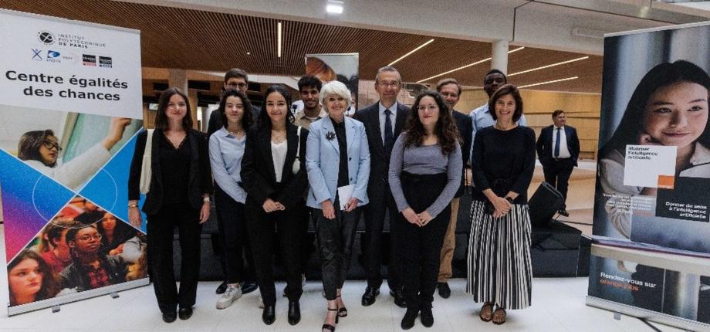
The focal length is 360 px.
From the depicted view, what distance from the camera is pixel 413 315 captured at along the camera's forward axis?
8.18ft

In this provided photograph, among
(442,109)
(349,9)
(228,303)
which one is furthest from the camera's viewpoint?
(349,9)

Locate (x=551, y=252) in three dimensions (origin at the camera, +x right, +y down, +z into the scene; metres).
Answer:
(1.90, 0.84, 3.51)

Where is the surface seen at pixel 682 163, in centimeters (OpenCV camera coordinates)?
(230, -2, 254)

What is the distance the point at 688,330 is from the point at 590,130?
18296 millimetres

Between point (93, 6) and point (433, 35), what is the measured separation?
18.9 ft

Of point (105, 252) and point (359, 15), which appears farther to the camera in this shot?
point (359, 15)

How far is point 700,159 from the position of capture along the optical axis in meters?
2.50

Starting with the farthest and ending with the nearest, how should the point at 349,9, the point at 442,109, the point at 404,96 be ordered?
the point at 404,96
the point at 349,9
the point at 442,109

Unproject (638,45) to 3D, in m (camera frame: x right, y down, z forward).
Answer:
(2.10, -0.89, 2.68)

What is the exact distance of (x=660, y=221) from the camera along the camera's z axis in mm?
2619

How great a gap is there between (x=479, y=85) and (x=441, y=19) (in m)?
7.97

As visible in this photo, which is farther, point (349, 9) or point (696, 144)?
point (349, 9)

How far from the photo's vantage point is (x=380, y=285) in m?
2.94

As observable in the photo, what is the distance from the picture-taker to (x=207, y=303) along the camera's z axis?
290cm

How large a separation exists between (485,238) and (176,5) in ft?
18.1

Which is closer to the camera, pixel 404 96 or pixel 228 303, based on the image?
pixel 228 303

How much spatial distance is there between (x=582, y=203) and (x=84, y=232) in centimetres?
827

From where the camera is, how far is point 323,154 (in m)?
2.39

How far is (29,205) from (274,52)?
716 cm

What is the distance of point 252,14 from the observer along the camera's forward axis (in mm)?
5848

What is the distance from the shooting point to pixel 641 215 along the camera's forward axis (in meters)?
2.68

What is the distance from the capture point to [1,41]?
8.00 feet
